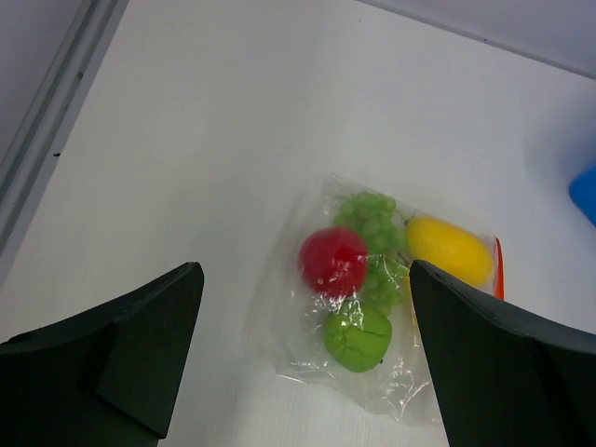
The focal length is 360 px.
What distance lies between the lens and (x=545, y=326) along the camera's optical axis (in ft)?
0.29

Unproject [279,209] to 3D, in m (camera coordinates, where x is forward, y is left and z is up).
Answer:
(0.440, 0.028, 0.017)

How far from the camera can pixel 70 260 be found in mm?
375

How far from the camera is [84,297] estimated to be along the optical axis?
1.204 feet

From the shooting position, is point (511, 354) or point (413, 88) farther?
point (413, 88)

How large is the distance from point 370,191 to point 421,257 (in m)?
0.11

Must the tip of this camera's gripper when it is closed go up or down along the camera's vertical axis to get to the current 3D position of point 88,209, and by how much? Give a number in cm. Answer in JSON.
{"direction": "up", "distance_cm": 3.6}

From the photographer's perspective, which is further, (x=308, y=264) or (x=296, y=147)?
(x=296, y=147)

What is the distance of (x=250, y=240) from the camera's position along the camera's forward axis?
1.381ft

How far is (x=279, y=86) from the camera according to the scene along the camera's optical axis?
50.1 centimetres

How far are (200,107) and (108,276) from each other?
23.3 cm

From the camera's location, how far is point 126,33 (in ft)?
1.58

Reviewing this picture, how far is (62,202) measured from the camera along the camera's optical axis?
39.1cm

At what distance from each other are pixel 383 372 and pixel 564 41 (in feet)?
2.15

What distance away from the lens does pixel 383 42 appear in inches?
22.45

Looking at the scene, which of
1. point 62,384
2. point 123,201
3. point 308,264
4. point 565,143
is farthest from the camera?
point 565,143

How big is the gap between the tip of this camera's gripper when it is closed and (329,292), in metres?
0.22

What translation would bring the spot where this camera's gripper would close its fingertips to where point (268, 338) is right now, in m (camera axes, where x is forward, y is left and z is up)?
(0.243, 0.038, -0.104)

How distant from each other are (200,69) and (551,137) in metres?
0.55

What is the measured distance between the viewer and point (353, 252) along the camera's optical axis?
1.204 feet

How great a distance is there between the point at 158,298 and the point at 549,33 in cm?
78.8

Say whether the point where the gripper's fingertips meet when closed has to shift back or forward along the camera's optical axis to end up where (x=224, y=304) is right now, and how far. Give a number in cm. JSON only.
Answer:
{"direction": "forward", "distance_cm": 24.4}

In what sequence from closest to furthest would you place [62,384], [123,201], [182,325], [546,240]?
1. [62,384]
2. [182,325]
3. [123,201]
4. [546,240]

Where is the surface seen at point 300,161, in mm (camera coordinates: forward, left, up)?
(468, 3, 80)

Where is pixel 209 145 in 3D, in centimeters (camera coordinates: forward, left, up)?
(44.8, 11.5, 9.7)

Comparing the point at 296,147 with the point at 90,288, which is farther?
the point at 296,147

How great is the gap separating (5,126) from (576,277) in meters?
0.75
